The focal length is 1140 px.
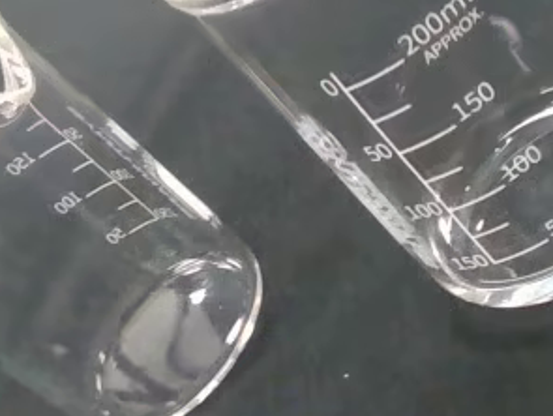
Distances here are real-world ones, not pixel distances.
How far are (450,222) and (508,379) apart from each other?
0.115ft

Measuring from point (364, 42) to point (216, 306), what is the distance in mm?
129

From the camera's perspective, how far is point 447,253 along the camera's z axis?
0.781 feet

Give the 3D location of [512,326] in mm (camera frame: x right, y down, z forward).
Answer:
(50, 25, 240)

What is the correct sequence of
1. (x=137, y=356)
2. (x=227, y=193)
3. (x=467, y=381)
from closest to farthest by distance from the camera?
(x=467, y=381) < (x=137, y=356) < (x=227, y=193)

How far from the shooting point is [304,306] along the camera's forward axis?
11.44 inches

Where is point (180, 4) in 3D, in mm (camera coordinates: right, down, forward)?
(-17, -36, 207)

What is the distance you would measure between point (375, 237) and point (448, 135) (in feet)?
0.264

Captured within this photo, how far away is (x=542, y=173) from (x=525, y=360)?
4.0 centimetres

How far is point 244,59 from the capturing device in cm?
21.0

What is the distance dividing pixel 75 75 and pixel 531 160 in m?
0.300

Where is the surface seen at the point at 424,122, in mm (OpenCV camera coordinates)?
(27, -16, 209)

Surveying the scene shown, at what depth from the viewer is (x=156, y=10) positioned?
47.4 cm

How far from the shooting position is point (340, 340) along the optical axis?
273 mm

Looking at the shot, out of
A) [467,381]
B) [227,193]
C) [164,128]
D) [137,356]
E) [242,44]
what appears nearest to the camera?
[242,44]

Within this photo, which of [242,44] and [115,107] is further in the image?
[115,107]

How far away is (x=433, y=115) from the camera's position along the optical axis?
0.208m

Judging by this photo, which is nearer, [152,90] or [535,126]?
[535,126]

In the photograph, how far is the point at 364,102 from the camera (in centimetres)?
20.7

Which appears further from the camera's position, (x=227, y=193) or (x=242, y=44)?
(x=227, y=193)

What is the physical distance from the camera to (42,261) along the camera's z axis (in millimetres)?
296

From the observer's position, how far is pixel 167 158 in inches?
15.25

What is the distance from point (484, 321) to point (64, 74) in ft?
0.964
